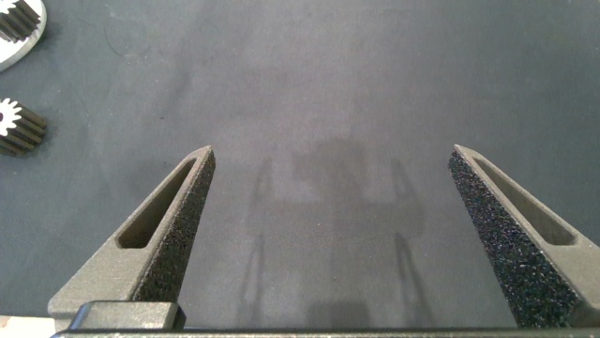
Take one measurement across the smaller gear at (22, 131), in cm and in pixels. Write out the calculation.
True span ≈ 4.0 cm
Edge pixels: (22, 106), (22, 154)
Span in the image = 154 - 106 = 48 px
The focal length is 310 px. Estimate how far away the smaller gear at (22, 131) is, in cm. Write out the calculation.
Depth = focal length * true span / span in the image = 310 * 4.0 / 48 = 25.8 cm
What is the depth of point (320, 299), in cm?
20.6
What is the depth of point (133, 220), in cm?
8.4
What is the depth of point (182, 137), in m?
0.257
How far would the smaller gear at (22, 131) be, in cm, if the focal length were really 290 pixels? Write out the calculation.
Depth = focal length * true span / span in the image = 290 * 4.0 / 48 = 24.2 cm
